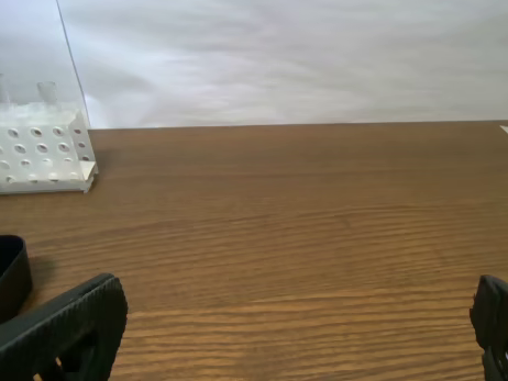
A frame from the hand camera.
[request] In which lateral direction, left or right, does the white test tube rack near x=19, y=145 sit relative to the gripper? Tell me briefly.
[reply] Left, that's it.
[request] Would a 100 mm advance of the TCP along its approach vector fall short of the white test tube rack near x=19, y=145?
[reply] yep
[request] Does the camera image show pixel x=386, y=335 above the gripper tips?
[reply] Nope.
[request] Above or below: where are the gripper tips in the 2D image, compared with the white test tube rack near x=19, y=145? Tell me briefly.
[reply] In the 2D image, the gripper tips are below the white test tube rack near x=19, y=145.
